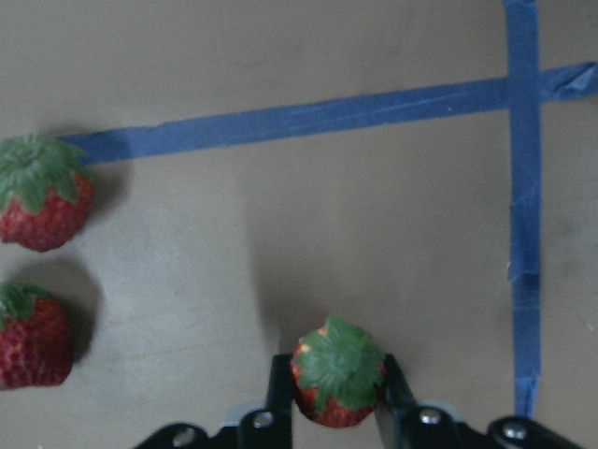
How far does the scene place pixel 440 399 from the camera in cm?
16.1

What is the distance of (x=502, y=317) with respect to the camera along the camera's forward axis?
0.507 feet

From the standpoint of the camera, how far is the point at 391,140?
142 mm

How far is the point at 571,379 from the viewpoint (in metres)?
0.160

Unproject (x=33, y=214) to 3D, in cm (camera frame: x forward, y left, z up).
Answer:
(11.7, 7.2, 0.3)

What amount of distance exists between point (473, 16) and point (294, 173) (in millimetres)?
74

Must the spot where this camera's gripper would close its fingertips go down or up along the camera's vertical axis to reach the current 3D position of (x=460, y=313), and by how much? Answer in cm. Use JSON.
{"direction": "up", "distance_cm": 2.7}

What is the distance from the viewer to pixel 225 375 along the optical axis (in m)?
0.157

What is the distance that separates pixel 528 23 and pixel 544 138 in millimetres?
36

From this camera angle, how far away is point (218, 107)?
0.139m

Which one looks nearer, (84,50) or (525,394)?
(84,50)

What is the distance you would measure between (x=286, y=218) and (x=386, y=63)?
0.059 metres

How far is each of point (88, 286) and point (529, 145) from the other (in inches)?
6.15

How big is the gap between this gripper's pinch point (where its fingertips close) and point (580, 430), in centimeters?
9.7

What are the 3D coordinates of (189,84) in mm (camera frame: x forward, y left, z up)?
(137, 35, 45)

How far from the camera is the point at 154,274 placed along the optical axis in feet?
0.489

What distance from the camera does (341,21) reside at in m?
0.134

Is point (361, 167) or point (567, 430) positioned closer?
point (361, 167)

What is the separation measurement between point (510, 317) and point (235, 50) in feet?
0.429

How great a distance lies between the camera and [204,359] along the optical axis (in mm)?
156

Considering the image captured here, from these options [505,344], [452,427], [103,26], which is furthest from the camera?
[505,344]

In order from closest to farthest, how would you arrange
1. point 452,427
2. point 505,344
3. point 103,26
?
1. point 452,427
2. point 103,26
3. point 505,344

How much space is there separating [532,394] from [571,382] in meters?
0.015

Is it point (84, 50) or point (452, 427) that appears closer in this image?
point (452, 427)

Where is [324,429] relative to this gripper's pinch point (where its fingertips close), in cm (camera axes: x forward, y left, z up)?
(0.2, 0.3, -1.9)

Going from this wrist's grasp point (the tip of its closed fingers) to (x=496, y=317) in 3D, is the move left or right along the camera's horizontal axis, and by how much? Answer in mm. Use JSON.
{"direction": "right", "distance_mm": 58}

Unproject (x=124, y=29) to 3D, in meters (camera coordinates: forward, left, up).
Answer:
(0.134, 0.054, 0.061)
